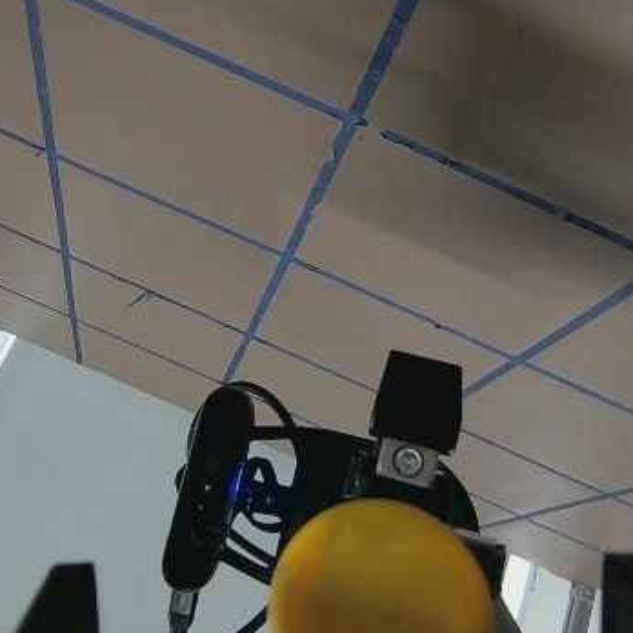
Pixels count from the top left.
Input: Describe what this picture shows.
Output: A tilted view shows a brown surface marked with a blue grid, with black robotic equipment, cables and a rounded yellow-orange object in the foreground.
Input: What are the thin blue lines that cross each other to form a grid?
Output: They look like strips of blue tape stuck on a brown surface.
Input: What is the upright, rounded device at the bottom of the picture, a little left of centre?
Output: A black camera-like device
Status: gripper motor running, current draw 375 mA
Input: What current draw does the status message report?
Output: 375 mA
Input: What does the arm have to do, in the gripper's frame, to bring its fingertips to the spot at [384, 604]? Use a full sentence.
Output: Seen from the gripper's frame, the fingertips reach the spot at [384, 604] by moving 0.3 inches right, 0.1 inches down and 0.2 inches back.
